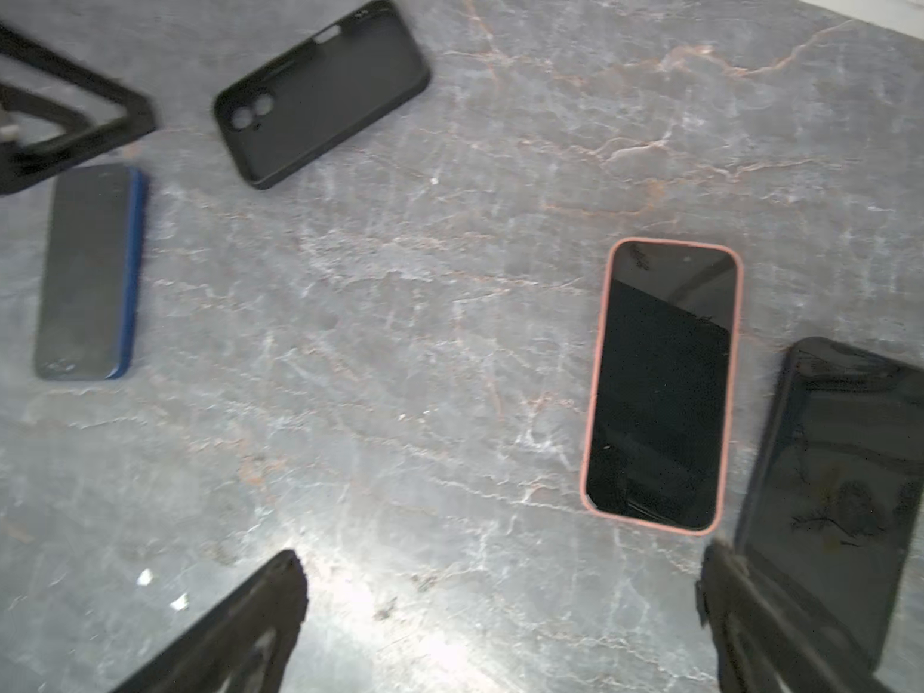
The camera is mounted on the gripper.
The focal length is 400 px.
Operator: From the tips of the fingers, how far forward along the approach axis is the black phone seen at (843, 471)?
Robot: 95 millimeters
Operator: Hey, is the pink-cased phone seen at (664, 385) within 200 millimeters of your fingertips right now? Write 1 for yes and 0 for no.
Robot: 1
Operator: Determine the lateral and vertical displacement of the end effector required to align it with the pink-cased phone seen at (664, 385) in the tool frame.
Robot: Right 94 millimeters and down 34 millimeters
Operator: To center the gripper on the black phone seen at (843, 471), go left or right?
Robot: Right
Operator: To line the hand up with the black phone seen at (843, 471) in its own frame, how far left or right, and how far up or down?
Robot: Right 179 millimeters and down 62 millimeters
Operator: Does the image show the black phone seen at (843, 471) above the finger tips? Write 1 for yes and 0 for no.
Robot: 1
